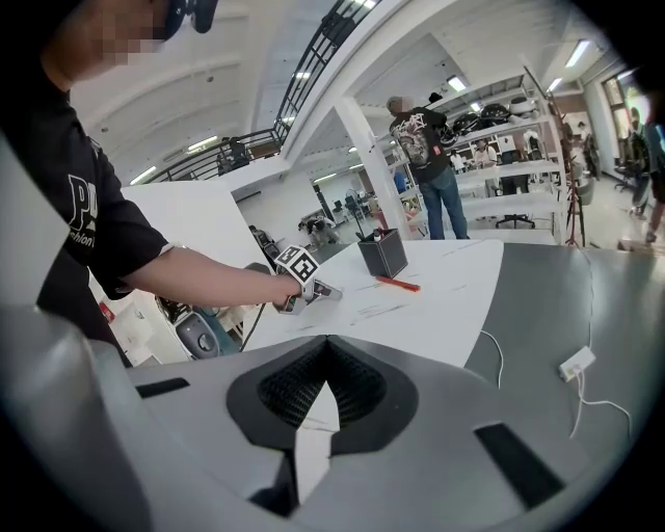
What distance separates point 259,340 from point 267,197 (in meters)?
4.845

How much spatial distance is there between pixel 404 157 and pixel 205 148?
7.326 meters

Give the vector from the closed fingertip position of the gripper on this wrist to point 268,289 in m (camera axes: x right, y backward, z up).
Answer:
(-0.131, -0.227, -0.008)

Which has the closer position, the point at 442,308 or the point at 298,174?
the point at 442,308

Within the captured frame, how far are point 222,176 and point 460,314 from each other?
4484 mm

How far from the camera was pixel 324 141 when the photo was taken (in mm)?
3339

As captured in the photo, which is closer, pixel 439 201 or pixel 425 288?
pixel 425 288

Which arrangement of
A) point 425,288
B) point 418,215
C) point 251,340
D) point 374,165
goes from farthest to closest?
point 418,215, point 374,165, point 251,340, point 425,288

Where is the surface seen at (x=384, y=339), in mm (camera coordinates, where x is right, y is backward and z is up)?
(100, -262, -142)

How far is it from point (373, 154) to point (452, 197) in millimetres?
1240

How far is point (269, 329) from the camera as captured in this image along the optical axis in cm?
46.2

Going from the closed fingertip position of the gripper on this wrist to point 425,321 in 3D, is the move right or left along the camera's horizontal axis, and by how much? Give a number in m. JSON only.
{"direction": "right", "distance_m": 0.181}

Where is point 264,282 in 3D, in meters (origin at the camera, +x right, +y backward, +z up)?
(-0.146, -0.332, -0.044)

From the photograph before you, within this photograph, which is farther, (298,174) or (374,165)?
(298,174)

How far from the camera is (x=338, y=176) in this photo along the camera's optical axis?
4.956 metres

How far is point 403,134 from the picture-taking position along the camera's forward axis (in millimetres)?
1103

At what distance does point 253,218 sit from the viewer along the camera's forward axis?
431.8cm

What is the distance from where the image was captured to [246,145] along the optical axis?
3483mm

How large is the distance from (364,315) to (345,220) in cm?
519.2

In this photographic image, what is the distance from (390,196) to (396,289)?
2045 mm

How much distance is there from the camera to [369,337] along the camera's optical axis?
283 millimetres

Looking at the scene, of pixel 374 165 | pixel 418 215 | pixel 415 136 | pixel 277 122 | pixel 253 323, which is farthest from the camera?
pixel 277 122

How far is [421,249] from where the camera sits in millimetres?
483

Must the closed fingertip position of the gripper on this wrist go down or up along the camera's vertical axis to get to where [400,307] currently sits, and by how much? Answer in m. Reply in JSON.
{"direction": "down", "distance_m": 0.043}

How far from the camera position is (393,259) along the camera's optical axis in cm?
41.3

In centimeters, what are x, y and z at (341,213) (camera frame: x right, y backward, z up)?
(37.5, -520.9, 166.9)

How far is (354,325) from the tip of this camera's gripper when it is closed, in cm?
24.6
